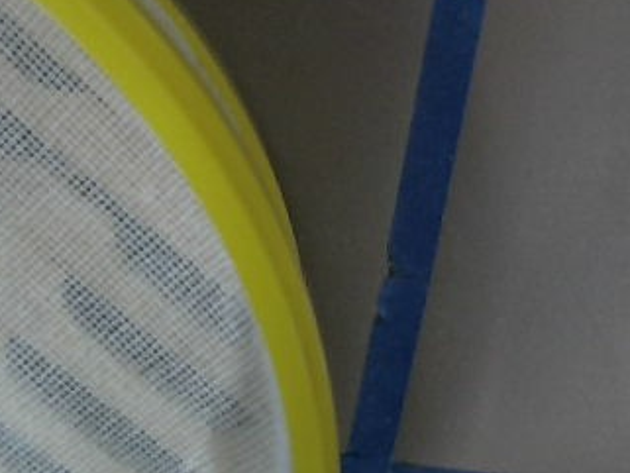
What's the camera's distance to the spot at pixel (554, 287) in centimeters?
19.4
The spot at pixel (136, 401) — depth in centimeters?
16.5
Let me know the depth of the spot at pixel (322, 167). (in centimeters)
18.1
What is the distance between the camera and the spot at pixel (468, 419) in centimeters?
20.2
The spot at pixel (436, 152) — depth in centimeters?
18.2
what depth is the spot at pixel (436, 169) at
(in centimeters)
18.3
